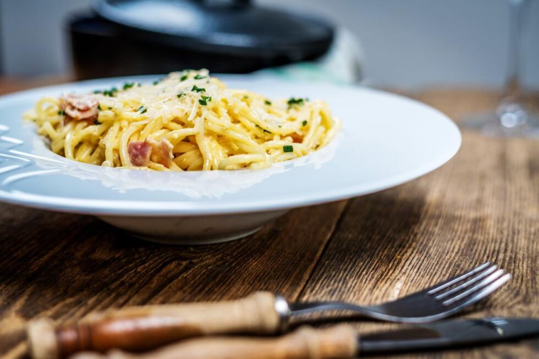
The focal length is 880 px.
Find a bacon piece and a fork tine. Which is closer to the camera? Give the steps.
Bacon piece: pixel (80, 106), depth ≈ 48.4 cm
Fork tine: pixel (486, 290), depth ≈ 37.9 cm
Compare the depths: 37.9 < 48.4
Closer to the camera: fork tine
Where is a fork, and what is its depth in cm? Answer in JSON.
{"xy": [424, 299], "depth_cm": 37.5}
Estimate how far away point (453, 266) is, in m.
0.420
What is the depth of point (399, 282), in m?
0.401
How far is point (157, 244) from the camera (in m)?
0.434
